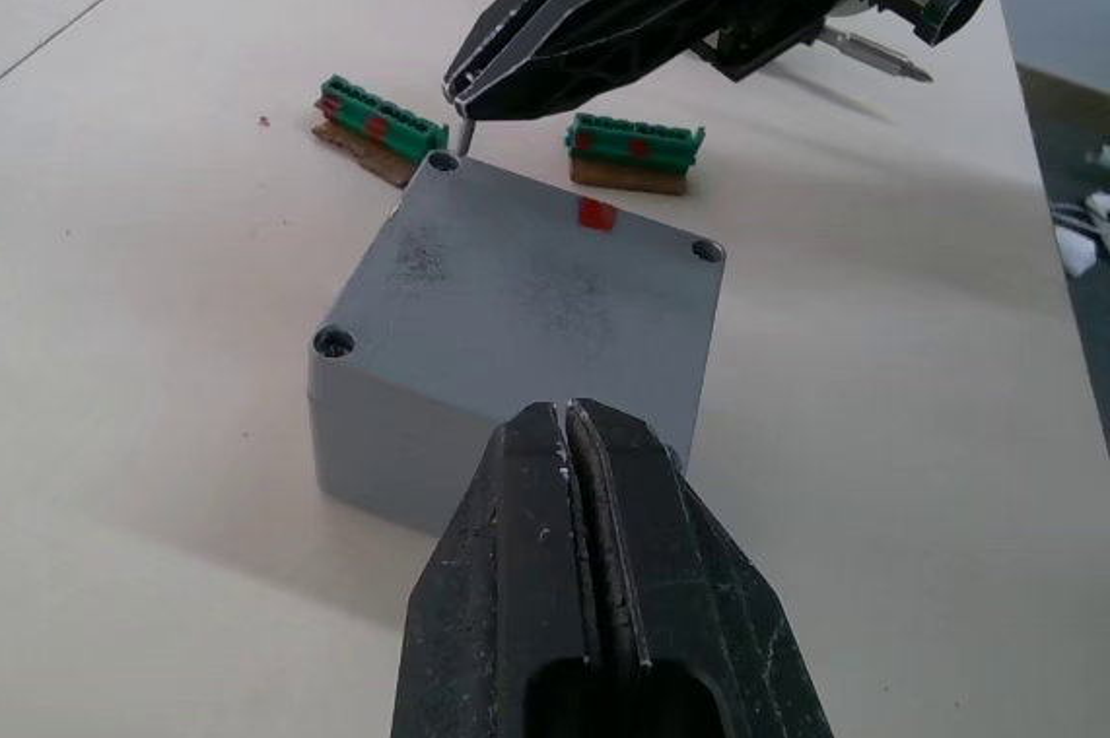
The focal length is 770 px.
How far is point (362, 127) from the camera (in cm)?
22.7
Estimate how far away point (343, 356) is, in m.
0.13
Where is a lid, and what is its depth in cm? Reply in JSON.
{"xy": [549, 272], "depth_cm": 15.3}
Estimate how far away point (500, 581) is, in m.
0.06
